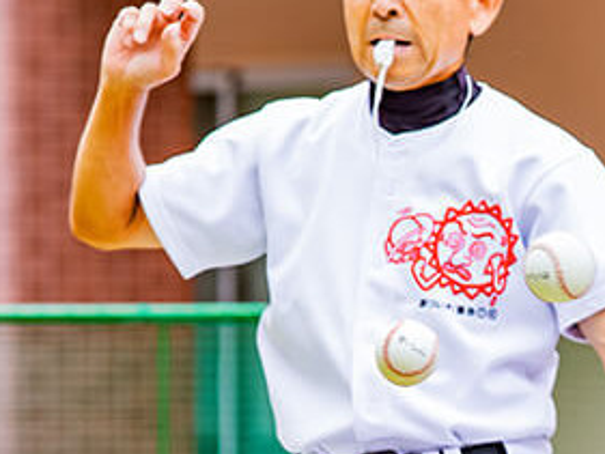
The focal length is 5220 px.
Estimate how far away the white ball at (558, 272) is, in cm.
990.6
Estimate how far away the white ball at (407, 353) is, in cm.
980.5
